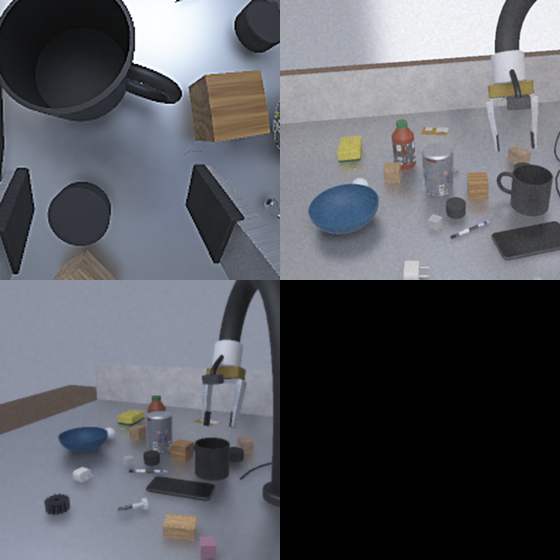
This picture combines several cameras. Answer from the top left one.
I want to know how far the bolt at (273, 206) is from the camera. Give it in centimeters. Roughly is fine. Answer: Somewhere near 21cm.
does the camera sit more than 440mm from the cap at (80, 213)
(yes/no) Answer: No.
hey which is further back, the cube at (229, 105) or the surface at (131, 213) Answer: Probably the surface at (131, 213).
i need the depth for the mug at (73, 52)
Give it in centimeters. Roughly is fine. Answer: Looks like 20cm.
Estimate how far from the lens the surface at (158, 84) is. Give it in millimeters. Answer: That's 143mm.
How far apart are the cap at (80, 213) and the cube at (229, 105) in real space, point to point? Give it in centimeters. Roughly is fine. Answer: 13cm or so.
